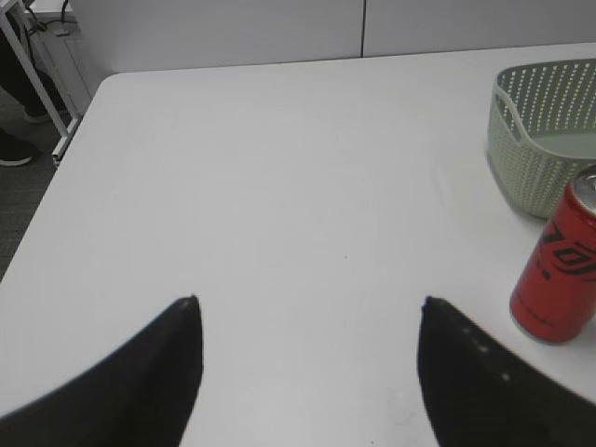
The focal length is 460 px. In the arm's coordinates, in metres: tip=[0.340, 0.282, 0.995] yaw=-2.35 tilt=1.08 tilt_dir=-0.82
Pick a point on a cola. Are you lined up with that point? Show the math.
Cola: pixel (558, 270)
Where the gripper would land if lowered vertically: below the image
Error right in the image ≈ 0.178 m
Error up in the image ≈ 0.118 m
Image right, in the arm's axes = (cos(yaw), sin(yaw)) = (cos(-2.35), sin(-2.35)) = (-0.703, -0.711)
Image up, in the arm's axes = (-sin(yaw), cos(yaw)) = (0.711, -0.703)
Move = error right × image right + error up × image up = 0.178 × (-0.703, -0.711) + 0.118 × (0.711, -0.703) = (-0.041, -0.210) m
Target = tip + move = (0.340, 0.282) + (-0.041, -0.210) = (0.299, 0.072) m
Distance to move = √((-0.041)² + (-0.210)²) = 0.214 m
Lined up (within 0.02 m)? 0.214 ≥ 0.02, so no
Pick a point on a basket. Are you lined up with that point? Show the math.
Basket: pixel (540, 168)
Where the gripper would land if lowered vertically: below the image
Error right in the image ≈ 0.217 m
Error up in the image ≈ 0.240 m
Image right, in the arm's axes = (cos(yaw), sin(yaw)) = (cos(-2.35), sin(-2.35)) = (-0.703, -0.711)
Image up, in the arm's axes = (-sin(yaw), cos(yaw)) = (0.711, -0.703)
Move = error right × image right + error up × image up = 0.217 × (-0.703, -0.711) + 0.240 × (0.711, -0.703) = (0.018, -0.323) m
Target = tip + move = (0.340, 0.282) + (0.018, -0.323) = (0.358, -0.041) m
Distance to move = √(0.018² + (-0.323)²) = 0.324 m
Lined up (within 0.02 m)? 0.324 ≥ 0.02, so no
